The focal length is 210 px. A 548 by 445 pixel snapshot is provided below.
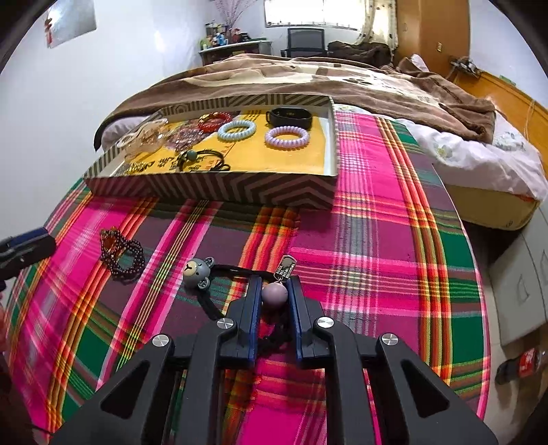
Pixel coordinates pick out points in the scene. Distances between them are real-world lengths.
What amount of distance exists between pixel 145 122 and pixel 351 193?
0.367m

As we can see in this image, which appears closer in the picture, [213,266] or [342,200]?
[213,266]

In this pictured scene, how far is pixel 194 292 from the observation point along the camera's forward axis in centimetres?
13.0

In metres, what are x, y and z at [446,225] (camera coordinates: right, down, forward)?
(0.163, -0.004, 0.148)

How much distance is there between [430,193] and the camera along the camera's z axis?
6.89 inches

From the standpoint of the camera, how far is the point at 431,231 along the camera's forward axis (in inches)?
5.71

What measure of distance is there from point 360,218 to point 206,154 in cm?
18.7

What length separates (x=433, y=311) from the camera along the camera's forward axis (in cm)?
10.4

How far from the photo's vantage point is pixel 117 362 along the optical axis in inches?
3.70

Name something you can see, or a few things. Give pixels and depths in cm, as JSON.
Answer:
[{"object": "mauve ball", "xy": [274, 295], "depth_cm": 10.9}, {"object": "plaid cloth", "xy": [377, 274], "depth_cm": 12.9}, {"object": "grey bear charm", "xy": [198, 271], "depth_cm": 12.6}]

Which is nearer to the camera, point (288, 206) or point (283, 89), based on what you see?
point (288, 206)

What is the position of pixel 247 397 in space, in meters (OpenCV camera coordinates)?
(-0.014, 0.090, 0.087)

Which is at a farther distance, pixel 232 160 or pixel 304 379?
pixel 232 160

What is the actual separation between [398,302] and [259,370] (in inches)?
3.76

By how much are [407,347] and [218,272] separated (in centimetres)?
12.0

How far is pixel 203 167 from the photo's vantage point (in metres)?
0.218

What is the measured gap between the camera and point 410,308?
0.109m

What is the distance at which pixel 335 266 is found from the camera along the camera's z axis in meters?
0.136
